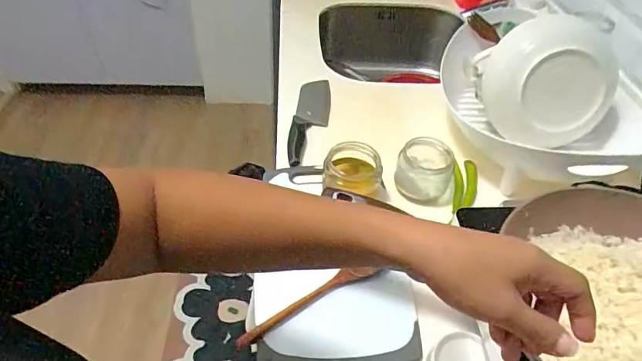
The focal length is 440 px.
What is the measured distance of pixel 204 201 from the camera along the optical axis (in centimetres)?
32.9

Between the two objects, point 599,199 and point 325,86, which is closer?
point 599,199

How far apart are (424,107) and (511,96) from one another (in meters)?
0.208

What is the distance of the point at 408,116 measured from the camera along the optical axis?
0.908 metres

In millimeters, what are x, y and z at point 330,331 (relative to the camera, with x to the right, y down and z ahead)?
(11, 172, 499)

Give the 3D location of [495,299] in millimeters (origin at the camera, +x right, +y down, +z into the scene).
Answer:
(105, 72, 263)

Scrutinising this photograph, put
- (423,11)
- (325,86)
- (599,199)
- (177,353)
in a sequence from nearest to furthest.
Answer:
1. (599,199)
2. (325,86)
3. (423,11)
4. (177,353)

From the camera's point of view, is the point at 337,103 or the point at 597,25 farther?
the point at 337,103

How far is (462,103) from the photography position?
811mm

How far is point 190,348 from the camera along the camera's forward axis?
135.6 cm

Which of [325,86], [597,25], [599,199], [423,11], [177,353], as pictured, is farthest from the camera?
[177,353]

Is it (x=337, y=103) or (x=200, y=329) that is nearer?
(x=337, y=103)

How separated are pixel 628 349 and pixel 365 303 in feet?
0.861

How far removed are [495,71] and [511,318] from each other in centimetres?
54.4

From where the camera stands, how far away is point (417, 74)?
4.245ft

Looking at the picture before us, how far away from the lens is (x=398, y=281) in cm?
54.1

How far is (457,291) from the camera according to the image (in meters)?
0.270

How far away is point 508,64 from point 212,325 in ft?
3.879

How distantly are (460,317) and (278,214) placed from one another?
319 millimetres

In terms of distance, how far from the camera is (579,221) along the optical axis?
54.2 centimetres

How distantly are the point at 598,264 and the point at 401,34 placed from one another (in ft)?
3.320

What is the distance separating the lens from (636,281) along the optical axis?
1.515 feet

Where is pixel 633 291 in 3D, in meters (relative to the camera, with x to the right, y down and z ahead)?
(0.326, 0.116, 0.455)
